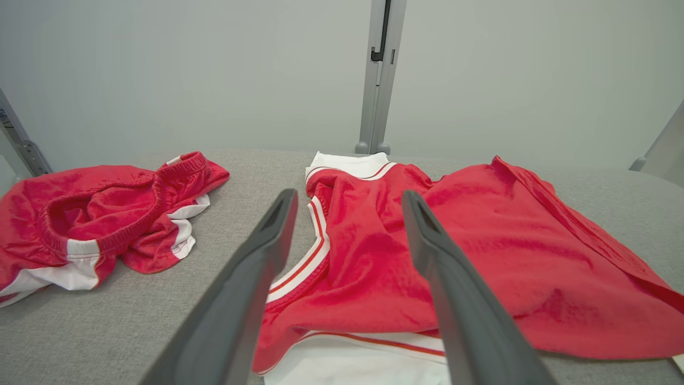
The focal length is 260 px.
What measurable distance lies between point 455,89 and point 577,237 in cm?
52.6

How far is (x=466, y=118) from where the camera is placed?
76.1 centimetres

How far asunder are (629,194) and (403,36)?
21.55 inches

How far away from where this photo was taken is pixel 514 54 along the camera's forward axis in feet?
2.176

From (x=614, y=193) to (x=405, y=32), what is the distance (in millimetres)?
529

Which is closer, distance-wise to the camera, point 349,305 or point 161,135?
point 349,305

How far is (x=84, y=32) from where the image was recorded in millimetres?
583

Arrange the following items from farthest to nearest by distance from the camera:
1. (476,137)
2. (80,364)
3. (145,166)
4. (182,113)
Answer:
(476,137), (182,113), (145,166), (80,364)

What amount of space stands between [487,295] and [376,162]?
34.7 centimetres

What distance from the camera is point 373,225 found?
243 mm

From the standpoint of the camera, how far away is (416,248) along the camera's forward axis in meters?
0.085

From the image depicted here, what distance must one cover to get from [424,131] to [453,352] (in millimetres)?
776

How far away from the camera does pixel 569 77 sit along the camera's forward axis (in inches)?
27.64

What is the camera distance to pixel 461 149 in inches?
32.24

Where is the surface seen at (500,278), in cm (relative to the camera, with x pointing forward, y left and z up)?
(22.1, -13.7, -8.2)

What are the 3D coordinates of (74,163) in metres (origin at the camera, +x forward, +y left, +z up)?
(0.778, 0.835, 0.061)

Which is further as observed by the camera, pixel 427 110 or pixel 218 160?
pixel 427 110

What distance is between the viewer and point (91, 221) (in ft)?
0.770

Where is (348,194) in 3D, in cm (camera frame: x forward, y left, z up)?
(29.6, -0.7, -1.3)

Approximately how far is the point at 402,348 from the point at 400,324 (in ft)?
0.096

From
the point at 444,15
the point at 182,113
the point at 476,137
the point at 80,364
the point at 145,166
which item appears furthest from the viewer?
the point at 476,137

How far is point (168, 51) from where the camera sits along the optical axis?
62.2 cm
